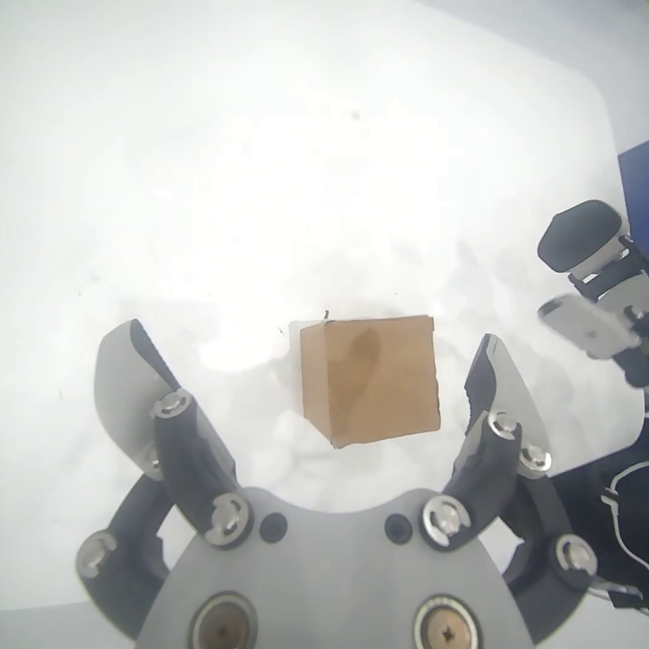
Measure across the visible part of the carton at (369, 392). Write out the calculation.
Physical size ~ 8.0 cm
Edges: (365, 319), (373, 442)
Apparent size = sqrt((373 - 365)**2 + (442 - 319)**2) = 123 px
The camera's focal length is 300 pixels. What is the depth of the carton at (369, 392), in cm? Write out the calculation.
Depth = focal length * physical size / apparent size = 300 * 8.0 / 123 = 19.5 cm
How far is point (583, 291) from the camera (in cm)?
22.4
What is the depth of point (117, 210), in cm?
22.3
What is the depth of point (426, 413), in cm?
20.2
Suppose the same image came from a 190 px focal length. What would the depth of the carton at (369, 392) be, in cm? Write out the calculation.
Depth = focal length * physical size / apparent size = 190 * 8.0 / 123 = 12.4 cm
